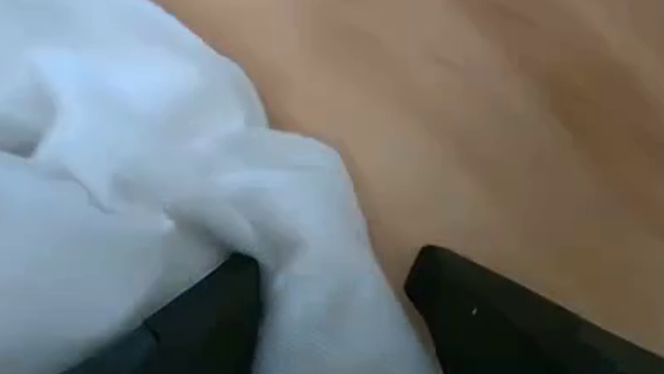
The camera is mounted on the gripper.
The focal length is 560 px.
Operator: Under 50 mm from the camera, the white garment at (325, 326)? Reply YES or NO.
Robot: NO.
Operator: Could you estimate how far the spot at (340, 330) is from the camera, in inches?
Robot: Approx. 4.0 in.
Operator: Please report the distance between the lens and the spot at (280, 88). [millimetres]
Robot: Approx. 109 mm.
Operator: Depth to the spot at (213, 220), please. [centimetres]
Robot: Approx. 10.9 cm.
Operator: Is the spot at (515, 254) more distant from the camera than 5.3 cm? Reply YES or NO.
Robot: YES.
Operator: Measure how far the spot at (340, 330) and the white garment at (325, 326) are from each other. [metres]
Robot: Approx. 0.003 m.
